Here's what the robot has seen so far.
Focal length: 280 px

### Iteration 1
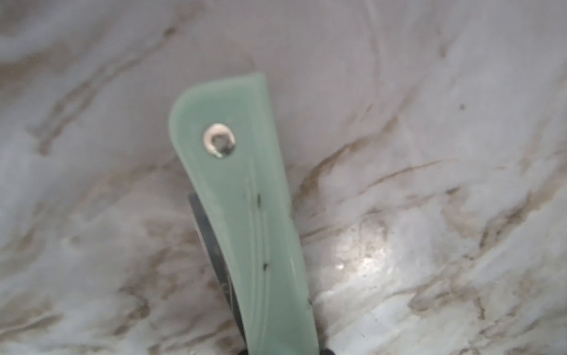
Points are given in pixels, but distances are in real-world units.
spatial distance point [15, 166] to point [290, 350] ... 8 cm
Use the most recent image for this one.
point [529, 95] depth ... 7 cm

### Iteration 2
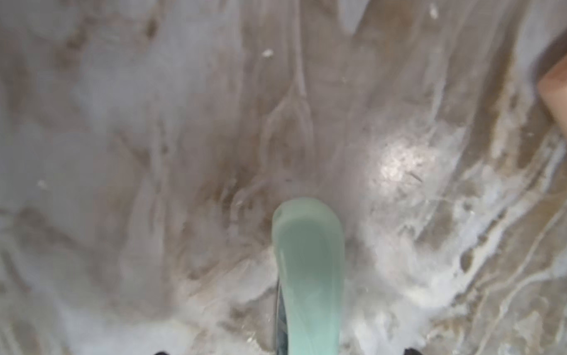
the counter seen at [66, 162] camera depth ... 8 cm
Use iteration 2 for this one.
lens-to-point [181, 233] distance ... 9 cm
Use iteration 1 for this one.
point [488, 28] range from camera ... 6 cm
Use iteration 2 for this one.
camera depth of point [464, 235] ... 9 cm
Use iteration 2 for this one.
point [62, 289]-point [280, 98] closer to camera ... point [280, 98]
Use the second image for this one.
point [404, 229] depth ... 9 cm
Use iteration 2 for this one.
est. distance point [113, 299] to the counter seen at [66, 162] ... 5 cm
